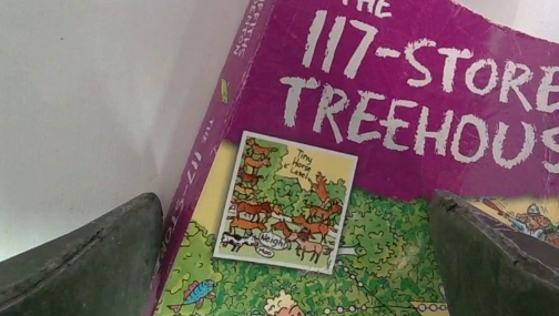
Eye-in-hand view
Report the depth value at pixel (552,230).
About 16.9 centimeters
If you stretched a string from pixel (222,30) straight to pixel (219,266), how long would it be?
About 7.4 centimeters
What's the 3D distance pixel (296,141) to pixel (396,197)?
About 4.0 centimeters
